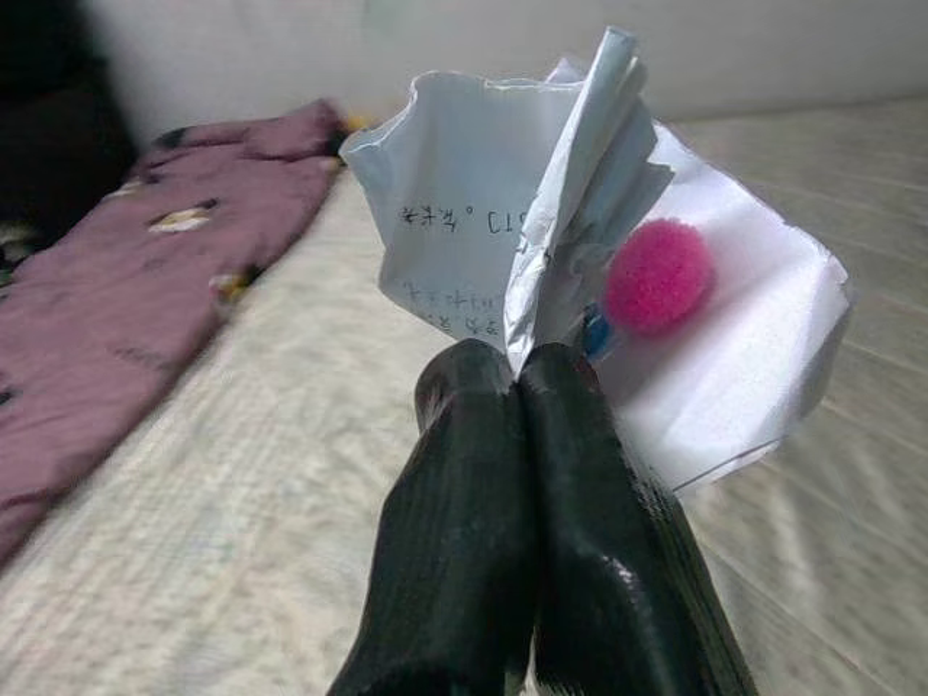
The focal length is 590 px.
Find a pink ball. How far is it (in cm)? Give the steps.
Pixel: (659, 279)
Edge pixels: (639, 332), (679, 220)
Size in pixels = √((679 - 639)² + (332 - 220)²) = 119 px
True size ≈ 2.3 cm
Distance from the camera = focal length × true size / size in pixels = 590 × 2.3 / 119 = 11.4 cm
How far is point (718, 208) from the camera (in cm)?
11.3
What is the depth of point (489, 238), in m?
0.113
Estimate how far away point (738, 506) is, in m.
0.444
